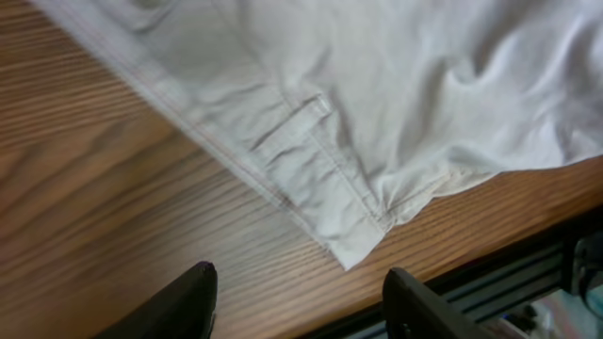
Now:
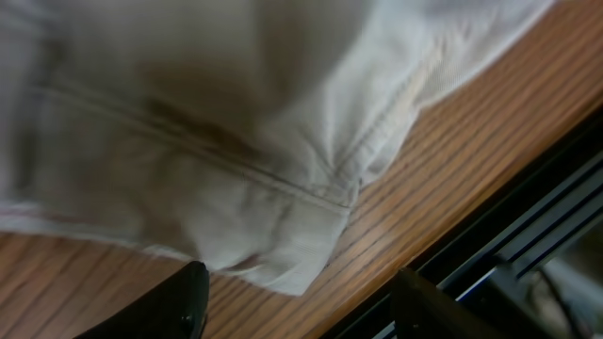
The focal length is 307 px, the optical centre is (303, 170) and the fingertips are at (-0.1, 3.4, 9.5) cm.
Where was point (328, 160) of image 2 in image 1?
[388, 203]
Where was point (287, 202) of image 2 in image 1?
[363, 216]
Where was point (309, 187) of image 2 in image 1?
[374, 213]
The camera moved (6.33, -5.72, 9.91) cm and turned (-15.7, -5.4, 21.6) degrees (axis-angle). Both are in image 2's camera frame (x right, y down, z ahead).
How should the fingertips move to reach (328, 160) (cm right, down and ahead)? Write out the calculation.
Match in image 1: (388, 203)
Lens distortion: small
Without the rotation = (388, 203) rotated by (15.7, 5.4, -21.6) degrees = (412, 78)
Disparity in x = 412 - 328 = 84 px
Pixels from centre = 412 - 303 = 109 px
Depth = (focal length × move right - pixels from centre × move ahead) / disparity = (307 × 6.33 - 109 × 9.91) / 84 = (1943.31 - 1080.19) / 84 = 863.12 / 84 = 10.3 cm
Right of the camera = (x - centre x) × depth / focal length = (328 - 303) × 10.3 / 307 = 0.8 cm
Down from the camera = (y - centre y) × depth / focal length = (160 - 170) × 10.3 / 307 = -0.3 cm
Offset = (right, down, depth) - fingertips = (0.8, -0.3, 10.3) - (-0.1, 3.4, 9.5) = (0.9, -3.7, 0.8) cm
Between the fingers? no
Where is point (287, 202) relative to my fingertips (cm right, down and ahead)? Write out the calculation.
Match in image 1: (363, 216)
Lens distortion: small
Without the rotation = (363, 216) rotated by (15.7, 5.4, -21.6) degrees = (391, 102)
Disparity in x = 391 - 287 = 104 px
Pixels from centre = 391 - 303 = 88 px
Depth = (focal length × move right - pixels from centre × move ahead) / disparity = (307 × 6.33 - 88 × 9.91) / 104 = (1943.31 - 872.08) / 104 = 1071.23 / 104 = 10.3 cm
Right of the camera = (x - centre x) × depth / focal length = (287 - 303) × 10.3 / 307 = -0.5 cm
Down from the camera = (y - centre y) × depth / focal length = (202 - 170) × 10.3 / 307 = 1.1 cm
Offset = (right, down, depth) - fingertips = (-0.5, 1.1, 10.3) - (-0.1, 3.4, 9.5) = (-0.4, -2.3, 0.8) cm
Between the fingers? no
